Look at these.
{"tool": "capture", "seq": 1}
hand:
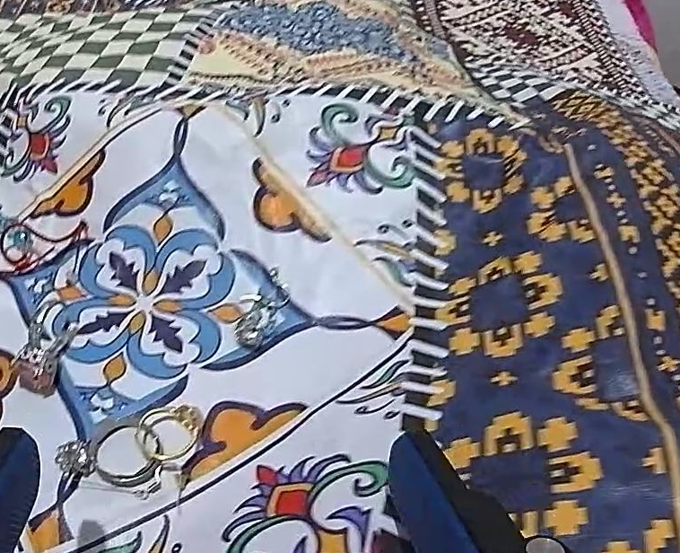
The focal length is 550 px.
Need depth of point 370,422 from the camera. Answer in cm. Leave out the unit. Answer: 15.4
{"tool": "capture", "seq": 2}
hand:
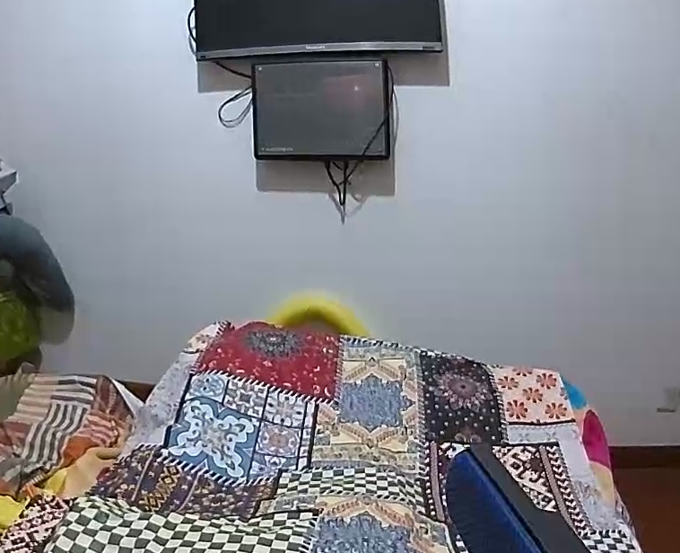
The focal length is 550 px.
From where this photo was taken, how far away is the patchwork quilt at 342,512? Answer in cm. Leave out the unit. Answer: 59.9
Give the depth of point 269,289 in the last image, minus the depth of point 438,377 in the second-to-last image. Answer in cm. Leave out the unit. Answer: 158.2
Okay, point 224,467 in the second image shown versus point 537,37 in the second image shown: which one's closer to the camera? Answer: point 224,467 in the second image shown
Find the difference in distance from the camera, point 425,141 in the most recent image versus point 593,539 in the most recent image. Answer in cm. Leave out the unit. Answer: 98.9
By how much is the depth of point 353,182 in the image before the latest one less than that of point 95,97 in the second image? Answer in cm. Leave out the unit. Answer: 144.8
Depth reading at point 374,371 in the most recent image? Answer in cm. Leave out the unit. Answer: 96.7
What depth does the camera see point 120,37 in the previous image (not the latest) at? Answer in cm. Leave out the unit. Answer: 26.7
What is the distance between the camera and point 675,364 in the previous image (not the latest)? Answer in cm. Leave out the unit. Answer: 13.5
